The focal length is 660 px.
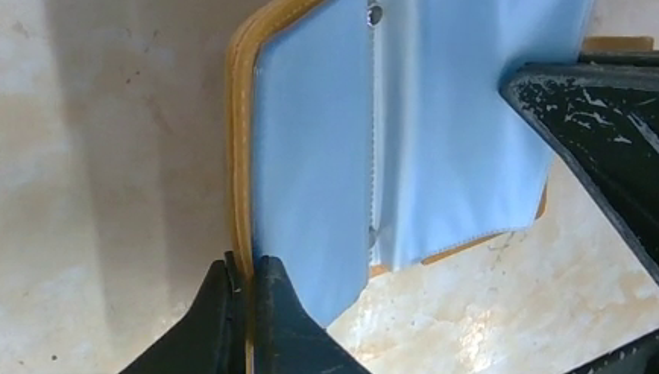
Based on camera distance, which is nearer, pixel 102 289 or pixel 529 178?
pixel 102 289

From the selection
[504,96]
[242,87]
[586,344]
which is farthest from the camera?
[586,344]

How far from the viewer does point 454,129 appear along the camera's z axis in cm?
20.7

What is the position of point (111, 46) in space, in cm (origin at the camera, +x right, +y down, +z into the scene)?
(-4.9, -3.2, 14.4)

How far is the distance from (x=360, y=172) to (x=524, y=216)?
0.266 ft

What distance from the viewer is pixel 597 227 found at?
0.982ft

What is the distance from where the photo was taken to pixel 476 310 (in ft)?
0.893

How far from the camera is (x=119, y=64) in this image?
0.147 meters

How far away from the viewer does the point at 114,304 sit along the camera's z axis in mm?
172

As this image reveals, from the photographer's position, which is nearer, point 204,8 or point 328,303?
point 204,8

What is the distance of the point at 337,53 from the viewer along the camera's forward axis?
0.543 feet

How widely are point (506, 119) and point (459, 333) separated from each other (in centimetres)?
9.8

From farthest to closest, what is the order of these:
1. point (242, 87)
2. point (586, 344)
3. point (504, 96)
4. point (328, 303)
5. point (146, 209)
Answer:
point (586, 344), point (504, 96), point (328, 303), point (146, 209), point (242, 87)

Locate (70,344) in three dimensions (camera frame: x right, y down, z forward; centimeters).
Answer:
(-6.9, 4.2, 16.9)

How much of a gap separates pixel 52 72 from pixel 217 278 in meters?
0.060

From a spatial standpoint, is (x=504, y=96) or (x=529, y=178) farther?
(x=529, y=178)

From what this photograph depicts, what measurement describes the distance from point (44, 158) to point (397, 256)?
0.113 meters

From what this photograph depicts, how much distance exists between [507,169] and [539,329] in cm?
11.2

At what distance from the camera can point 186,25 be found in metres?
0.152

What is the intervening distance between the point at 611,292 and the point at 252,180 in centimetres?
24.9

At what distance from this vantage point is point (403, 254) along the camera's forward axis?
0.702 feet

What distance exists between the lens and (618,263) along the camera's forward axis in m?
0.323

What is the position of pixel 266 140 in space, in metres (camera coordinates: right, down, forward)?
(-0.014, -0.010, 0.142)
